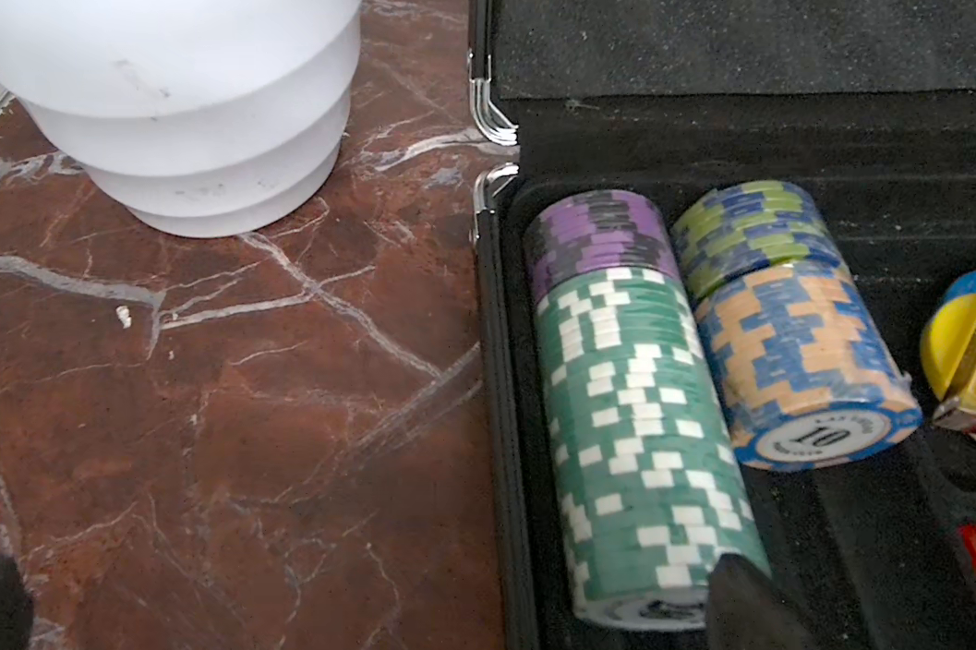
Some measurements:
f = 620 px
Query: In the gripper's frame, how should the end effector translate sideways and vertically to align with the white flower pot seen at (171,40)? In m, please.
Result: Shift 0.052 meters to the left and 0.062 meters up.
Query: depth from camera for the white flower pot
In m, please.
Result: Approximately 0.142 meters.
